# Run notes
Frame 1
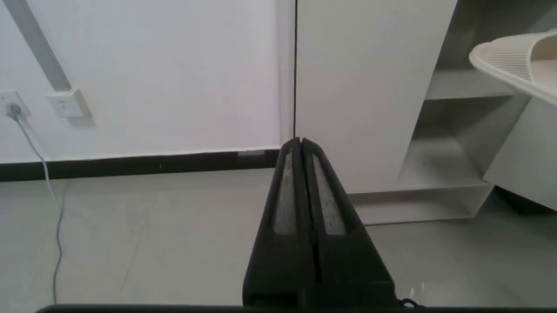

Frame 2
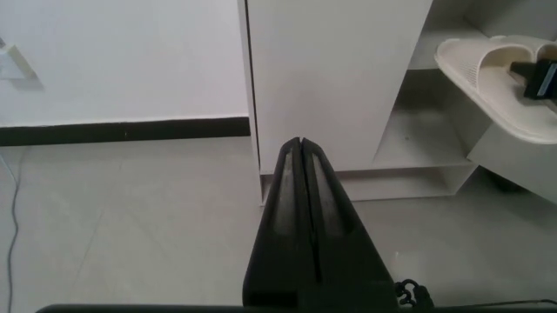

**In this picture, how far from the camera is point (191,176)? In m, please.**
0.692

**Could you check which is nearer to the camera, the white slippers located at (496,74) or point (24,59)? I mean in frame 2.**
white slippers located at (496,74)

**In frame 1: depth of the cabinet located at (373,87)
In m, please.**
0.460

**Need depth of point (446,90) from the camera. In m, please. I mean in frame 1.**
0.528

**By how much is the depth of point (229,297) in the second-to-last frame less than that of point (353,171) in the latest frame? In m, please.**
0.107

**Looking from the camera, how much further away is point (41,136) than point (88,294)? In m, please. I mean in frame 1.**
0.151

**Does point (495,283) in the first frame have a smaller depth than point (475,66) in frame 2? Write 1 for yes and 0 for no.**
0

